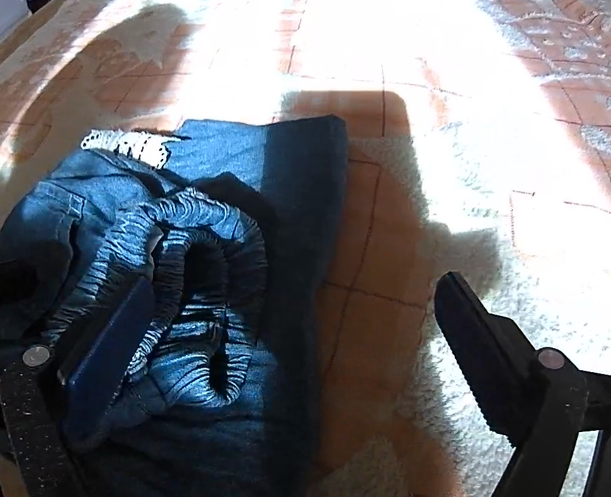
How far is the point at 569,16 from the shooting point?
27.6 cm

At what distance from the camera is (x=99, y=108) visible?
0.303 meters

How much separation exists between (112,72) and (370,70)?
0.873ft

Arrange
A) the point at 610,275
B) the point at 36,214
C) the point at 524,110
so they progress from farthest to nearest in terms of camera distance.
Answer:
the point at 524,110
the point at 36,214
the point at 610,275

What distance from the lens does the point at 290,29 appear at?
0.324m

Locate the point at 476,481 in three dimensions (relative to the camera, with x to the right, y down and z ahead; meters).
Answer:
(0.065, 0.093, 0.120)

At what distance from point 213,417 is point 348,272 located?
9.0cm

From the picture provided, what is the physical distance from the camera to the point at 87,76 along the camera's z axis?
344 millimetres

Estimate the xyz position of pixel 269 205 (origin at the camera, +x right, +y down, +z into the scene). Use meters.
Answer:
(-0.017, -0.020, 0.183)

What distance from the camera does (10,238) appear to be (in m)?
0.170

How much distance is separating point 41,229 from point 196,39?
0.272 metres

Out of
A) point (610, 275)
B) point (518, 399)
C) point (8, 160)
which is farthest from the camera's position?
point (8, 160)

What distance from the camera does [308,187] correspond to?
188mm

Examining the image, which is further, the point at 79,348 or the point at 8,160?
the point at 8,160

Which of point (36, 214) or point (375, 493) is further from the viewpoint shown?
point (36, 214)

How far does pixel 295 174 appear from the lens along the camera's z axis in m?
0.193

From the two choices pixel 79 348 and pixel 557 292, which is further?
pixel 557 292

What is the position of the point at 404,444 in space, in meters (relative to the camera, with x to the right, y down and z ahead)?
(0.039, 0.079, 0.137)

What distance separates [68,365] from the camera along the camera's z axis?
70 mm

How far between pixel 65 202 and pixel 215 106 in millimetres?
144

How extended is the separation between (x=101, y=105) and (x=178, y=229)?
0.240 meters

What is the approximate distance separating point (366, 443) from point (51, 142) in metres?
0.339

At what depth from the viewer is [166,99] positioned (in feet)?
0.957
